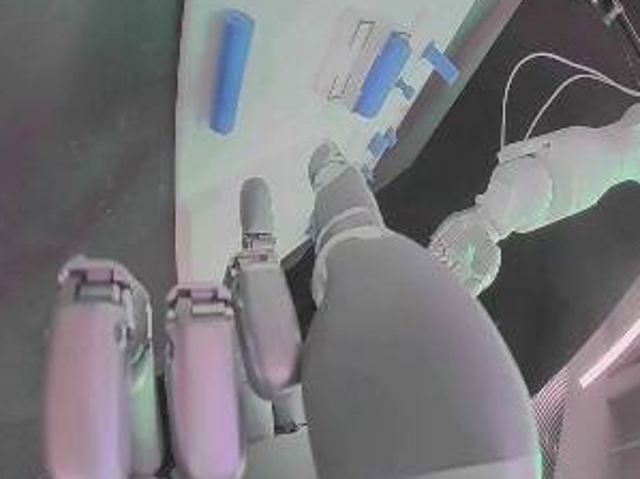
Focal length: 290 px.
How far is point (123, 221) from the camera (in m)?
0.149
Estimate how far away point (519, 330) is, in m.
1.027
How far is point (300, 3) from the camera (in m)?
0.136
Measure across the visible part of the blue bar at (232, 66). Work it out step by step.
Actual span ~ 5.1 cm
Edge pixels: (224, 134), (240, 13)
Apparent span = sqrt((240 - 224)**2 + (134 - 13)**2) = 122 px
